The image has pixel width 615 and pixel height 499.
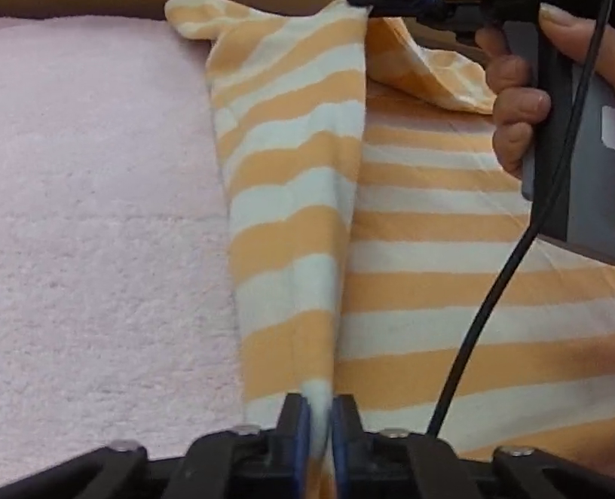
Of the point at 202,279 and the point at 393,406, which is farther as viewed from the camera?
the point at 202,279

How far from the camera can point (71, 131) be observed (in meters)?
0.312

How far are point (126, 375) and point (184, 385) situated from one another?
0.072 ft

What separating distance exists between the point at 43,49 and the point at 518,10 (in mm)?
348

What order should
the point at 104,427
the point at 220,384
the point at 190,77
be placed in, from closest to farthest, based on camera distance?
the point at 104,427 < the point at 220,384 < the point at 190,77

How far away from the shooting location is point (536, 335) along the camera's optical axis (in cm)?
25.4

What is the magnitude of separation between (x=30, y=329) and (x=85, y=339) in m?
0.024

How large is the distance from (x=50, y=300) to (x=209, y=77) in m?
0.217

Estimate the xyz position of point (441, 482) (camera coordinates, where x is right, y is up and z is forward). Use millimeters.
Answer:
(21, -37, 83)

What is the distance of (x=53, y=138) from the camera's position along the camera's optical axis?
303mm

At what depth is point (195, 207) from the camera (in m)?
0.280

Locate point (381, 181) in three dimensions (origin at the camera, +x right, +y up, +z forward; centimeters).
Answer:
(4.4, 4.0, 32.9)

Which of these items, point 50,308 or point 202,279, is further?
point 202,279

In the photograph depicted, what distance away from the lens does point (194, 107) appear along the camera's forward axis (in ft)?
1.172

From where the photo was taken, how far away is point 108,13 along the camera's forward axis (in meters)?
0.466

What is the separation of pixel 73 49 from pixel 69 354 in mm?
294

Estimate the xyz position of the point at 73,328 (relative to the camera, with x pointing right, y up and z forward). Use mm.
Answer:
(-93, -31, 207)

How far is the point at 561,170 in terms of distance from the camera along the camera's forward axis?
201 millimetres

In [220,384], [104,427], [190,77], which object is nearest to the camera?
[104,427]

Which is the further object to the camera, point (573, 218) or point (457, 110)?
point (457, 110)

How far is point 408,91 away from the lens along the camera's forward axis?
16.70 inches

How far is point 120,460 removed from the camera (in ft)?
0.293

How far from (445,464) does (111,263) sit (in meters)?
0.187
